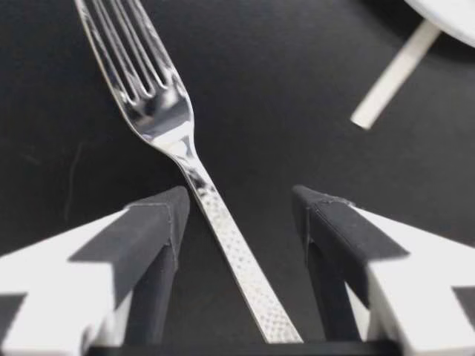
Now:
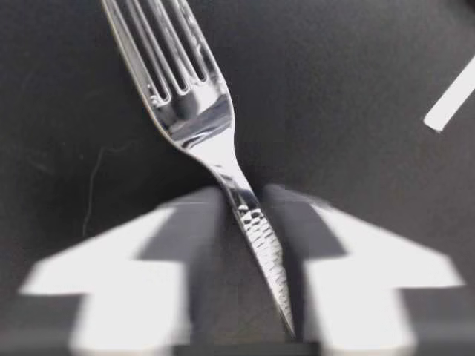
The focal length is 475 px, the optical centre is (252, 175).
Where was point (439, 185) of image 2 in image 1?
[370, 174]
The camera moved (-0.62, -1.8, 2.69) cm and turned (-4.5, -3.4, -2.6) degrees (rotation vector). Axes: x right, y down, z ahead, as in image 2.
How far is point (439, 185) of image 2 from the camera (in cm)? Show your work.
Same point in image 1: (370, 174)
Lens distortion: small
Corrected for the turn = (370, 174) rotated by (4.5, 3.4, 2.6) degrees = (402, 142)
Shift in y = 142 − 185 = -43 px
Pixels from centre = 142 − 175 = -33 px
Depth = (focal length × move down − pixels from centre × move ahead) / shift = (475 × (-1.8) − (-33) × 2.69) / (-43) = (-855 − (-88.77)) / (-43) = -766.23 / (-43) = 17.8 cm
